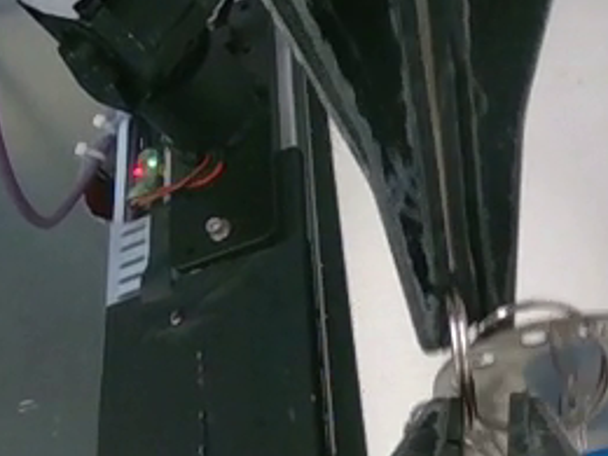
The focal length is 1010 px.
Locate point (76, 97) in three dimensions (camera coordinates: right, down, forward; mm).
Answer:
(-150, -88, 737)

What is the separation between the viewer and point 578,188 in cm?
49.2

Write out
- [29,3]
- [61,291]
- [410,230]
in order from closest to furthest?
[410,230], [29,3], [61,291]

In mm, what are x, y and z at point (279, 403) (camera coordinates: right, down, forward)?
(-11, 88, 513)

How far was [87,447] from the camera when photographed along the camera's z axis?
1.847ft

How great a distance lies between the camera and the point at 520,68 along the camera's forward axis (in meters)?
0.130

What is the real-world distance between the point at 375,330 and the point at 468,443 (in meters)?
0.364

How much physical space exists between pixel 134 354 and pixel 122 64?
0.523 feet

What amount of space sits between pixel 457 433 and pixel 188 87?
49.1 cm

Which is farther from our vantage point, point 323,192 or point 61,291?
point 61,291

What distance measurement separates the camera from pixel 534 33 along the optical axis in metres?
0.128

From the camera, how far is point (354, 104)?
131mm

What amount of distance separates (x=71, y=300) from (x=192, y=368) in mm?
115

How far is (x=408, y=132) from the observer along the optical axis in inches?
5.25

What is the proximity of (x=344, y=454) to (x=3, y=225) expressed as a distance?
12.69 inches

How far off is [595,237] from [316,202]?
0.545 feet

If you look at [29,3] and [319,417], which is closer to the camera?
[319,417]

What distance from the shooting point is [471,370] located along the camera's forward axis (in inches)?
5.75

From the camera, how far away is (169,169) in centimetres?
63.9

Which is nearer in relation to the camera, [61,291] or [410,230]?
[410,230]

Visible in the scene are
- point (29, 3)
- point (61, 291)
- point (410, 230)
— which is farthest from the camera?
point (61, 291)

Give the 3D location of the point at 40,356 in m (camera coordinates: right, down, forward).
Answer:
(-0.148, 0.076, 0.618)

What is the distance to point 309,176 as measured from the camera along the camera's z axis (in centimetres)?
58.8
